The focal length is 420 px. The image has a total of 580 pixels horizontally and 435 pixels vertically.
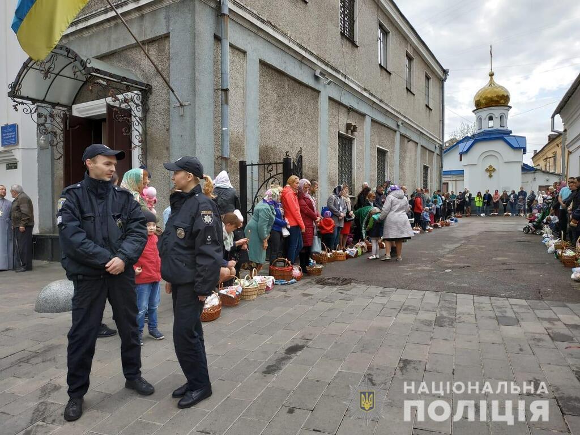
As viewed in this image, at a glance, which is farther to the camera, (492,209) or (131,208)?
(492,209)

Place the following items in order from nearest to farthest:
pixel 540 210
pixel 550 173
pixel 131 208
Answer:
1. pixel 131 208
2. pixel 540 210
3. pixel 550 173

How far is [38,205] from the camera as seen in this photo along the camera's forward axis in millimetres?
10234

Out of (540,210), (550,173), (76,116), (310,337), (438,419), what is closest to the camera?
(438,419)

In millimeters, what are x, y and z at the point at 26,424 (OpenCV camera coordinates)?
(-1797, 1411, 2850)

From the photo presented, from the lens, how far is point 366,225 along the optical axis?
10875 mm

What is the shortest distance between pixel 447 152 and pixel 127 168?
46.8 metres

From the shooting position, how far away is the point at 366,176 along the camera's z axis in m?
14.8

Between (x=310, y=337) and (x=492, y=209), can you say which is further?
(x=492, y=209)

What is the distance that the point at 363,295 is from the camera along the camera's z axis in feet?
20.8

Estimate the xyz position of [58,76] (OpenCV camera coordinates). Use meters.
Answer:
(-4.65, -2.82, 8.39)

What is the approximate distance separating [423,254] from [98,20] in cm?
914

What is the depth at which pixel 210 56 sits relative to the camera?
7.71 meters

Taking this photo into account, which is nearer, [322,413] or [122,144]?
[322,413]

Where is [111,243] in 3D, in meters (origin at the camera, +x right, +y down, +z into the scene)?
(-1.35, 0.20, 3.15)

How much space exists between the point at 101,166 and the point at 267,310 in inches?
121

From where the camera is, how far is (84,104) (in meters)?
9.02

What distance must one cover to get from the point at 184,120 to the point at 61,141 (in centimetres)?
378

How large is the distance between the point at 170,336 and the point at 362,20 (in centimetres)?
1316

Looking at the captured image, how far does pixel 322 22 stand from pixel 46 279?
946 centimetres

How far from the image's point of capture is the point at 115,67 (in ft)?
24.8

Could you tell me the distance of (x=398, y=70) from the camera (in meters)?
17.9

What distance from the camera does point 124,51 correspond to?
8.39 meters
